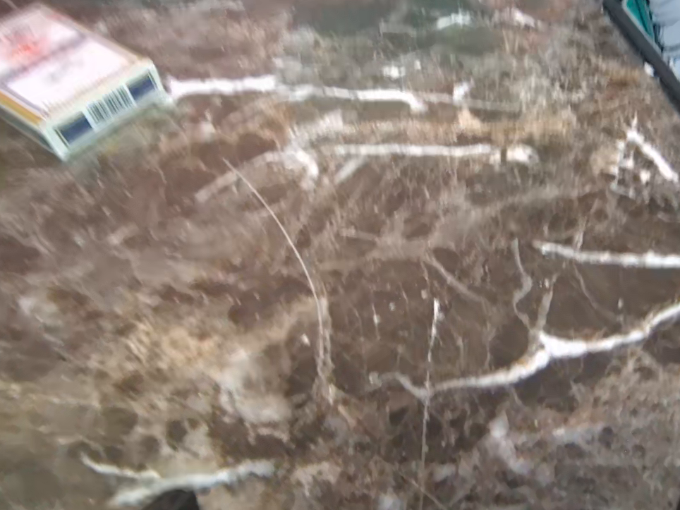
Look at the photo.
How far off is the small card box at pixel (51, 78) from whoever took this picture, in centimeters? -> 26 cm
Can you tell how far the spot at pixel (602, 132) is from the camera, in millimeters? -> 241 mm
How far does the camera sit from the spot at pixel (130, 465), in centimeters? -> 17 cm
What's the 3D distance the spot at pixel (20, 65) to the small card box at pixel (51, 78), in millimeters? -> 20 mm
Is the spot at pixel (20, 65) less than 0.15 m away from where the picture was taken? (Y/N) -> N
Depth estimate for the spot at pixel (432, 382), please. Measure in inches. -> 7 in
